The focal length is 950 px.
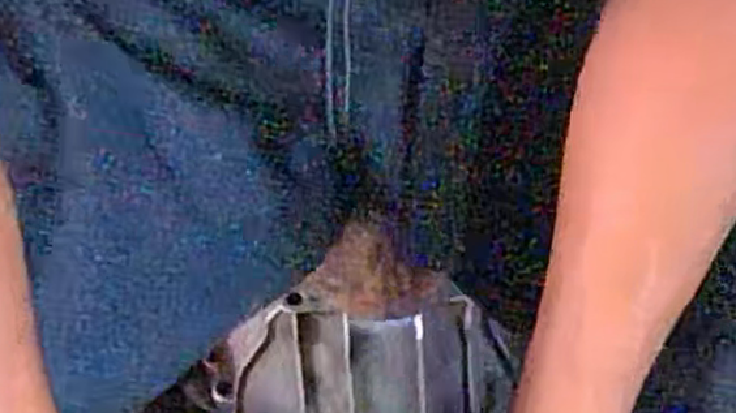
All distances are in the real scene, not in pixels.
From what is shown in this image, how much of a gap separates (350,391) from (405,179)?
0.29 metres

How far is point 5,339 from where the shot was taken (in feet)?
1.11

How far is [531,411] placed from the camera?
0.36 m

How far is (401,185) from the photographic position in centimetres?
48.4

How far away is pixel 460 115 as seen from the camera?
1.514ft

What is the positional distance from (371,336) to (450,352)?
0.207 ft

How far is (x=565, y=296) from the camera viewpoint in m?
0.36

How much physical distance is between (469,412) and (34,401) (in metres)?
0.46

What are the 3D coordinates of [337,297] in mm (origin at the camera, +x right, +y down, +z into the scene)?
(-22, 66, 688)

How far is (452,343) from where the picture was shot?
2.352ft

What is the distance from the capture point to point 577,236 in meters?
0.36

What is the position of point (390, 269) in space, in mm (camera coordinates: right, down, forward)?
(16, 43, 649)

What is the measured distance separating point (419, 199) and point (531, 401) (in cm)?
15.3

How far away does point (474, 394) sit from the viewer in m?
0.74

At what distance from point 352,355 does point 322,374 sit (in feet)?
0.10

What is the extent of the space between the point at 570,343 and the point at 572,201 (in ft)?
0.18

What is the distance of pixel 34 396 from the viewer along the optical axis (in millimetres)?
340

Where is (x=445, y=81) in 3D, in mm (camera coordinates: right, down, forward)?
(37, -60, 455)
